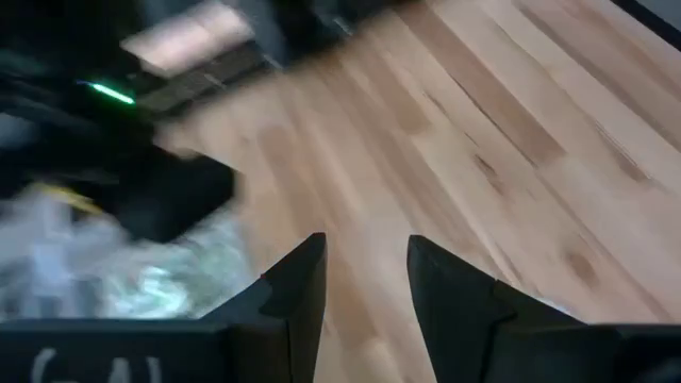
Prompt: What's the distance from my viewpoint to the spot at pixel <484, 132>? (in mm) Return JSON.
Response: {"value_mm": 391}

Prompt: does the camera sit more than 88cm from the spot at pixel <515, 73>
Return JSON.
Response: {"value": false}

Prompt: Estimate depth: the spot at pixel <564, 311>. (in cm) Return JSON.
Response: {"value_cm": 30.6}

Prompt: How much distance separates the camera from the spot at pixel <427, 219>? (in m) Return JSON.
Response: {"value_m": 0.362}

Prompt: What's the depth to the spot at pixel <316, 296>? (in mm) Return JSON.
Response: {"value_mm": 79}

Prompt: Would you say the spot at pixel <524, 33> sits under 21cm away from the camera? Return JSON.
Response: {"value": false}

